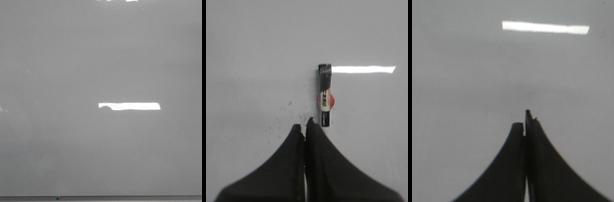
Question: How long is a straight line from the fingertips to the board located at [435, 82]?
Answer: approx. 0.280 metres

